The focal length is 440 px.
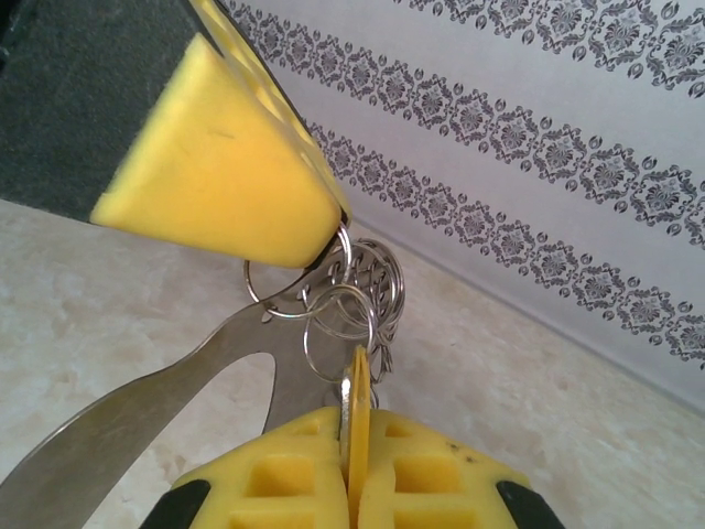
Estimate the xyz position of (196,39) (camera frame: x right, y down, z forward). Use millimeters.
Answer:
(-24, -35, 66)

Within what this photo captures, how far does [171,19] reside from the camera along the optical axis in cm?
6.6

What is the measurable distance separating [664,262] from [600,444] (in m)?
0.225

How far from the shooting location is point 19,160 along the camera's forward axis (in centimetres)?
7.2

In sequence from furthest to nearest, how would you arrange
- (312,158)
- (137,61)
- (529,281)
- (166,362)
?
(529,281)
(166,362)
(312,158)
(137,61)

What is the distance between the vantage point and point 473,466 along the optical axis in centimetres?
6.7

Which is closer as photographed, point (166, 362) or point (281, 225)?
point (281, 225)

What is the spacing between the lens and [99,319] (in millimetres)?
433

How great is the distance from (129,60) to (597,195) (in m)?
0.558

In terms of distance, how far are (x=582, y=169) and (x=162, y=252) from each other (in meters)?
0.519

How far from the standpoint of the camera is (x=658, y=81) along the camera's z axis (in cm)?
44.4

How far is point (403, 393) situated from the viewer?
1.446ft

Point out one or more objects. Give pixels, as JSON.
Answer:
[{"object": "keyring", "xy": [349, 289]}, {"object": "flat metal plate", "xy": [143, 402]}, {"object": "key", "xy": [356, 386]}]

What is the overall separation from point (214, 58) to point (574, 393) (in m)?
0.537

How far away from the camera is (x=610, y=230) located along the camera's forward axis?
1.710 feet

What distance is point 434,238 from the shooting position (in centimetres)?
66.3

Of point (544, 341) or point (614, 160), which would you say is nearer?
point (614, 160)

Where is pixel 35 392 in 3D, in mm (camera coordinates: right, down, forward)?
(-265, 103, 358)
